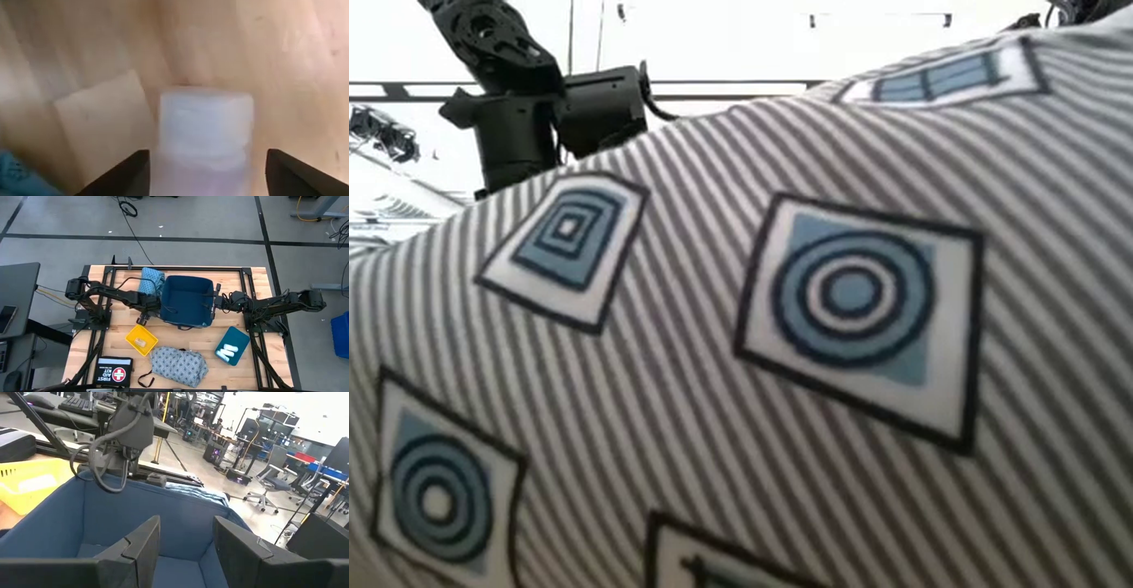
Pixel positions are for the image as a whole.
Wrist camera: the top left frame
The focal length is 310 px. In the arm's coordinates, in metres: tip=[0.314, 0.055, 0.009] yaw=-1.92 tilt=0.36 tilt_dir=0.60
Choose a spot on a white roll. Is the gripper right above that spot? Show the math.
White roll: at (202, 180)
Spot straight below the gripper: (209, 162)
Error right in the image ≈ -0.003 m
Error up in the image ≈ -0.007 m
Image right, in the arm's axes = (cos(yaw), sin(yaw)) = (cos(-1.92), sin(-1.92)) = (-0.342, -0.940)
Image up, in the arm's axes = (-sin(yaw), cos(yaw)) = (0.940, -0.342)
Move = error right × image right + error up × image up = -0.003 × (-0.342, -0.940) + (-0.007) × (0.940, -0.342) = (-0.006, 0.005) m
New position = tip + move = (0.314, 0.055) + (-0.006, 0.005) = (0.308, 0.060) m
Distance to move = √((-0.006)² + 0.005²) = 0.008 m
Lined up (within 0.02 m)? 0.008 < 0.02, so yes
